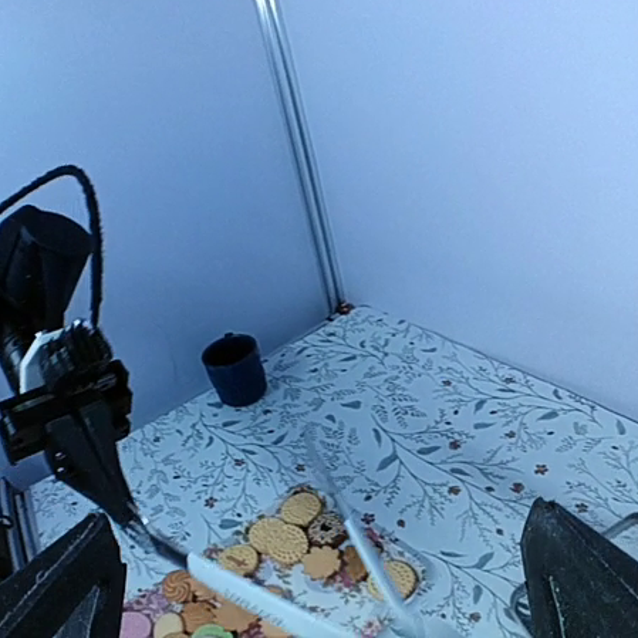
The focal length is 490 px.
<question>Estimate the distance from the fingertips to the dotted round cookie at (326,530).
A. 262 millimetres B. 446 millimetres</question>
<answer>B</answer>
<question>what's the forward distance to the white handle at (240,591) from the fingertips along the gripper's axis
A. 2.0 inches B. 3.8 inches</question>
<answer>A</answer>
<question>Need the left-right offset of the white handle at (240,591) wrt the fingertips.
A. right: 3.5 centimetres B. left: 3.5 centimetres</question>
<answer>B</answer>
